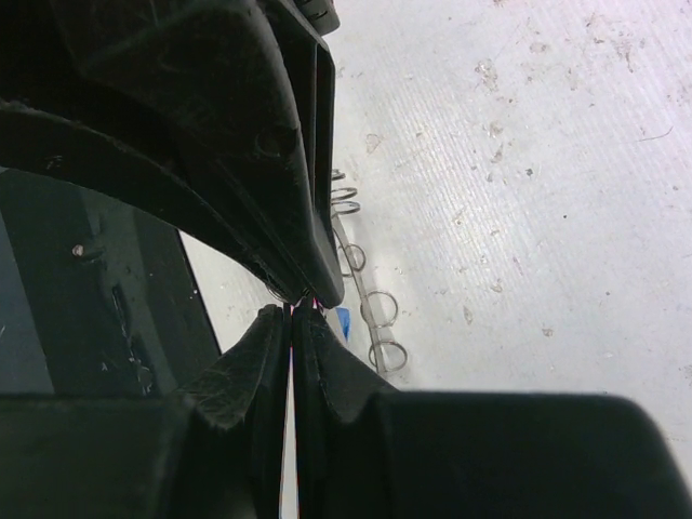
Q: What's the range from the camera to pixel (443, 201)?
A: It's roughly 29.5 centimeters from the lens.
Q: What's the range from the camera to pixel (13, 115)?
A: It's roughly 6.0 centimeters from the lens.
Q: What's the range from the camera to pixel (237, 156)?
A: It's roughly 9.1 centimeters from the lens.
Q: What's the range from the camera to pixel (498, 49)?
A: It's roughly 29.6 centimeters from the lens.
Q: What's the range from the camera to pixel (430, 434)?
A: It's roughly 3.2 centimeters from the lens.
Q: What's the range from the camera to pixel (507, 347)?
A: It's roughly 28.4 centimeters from the lens.
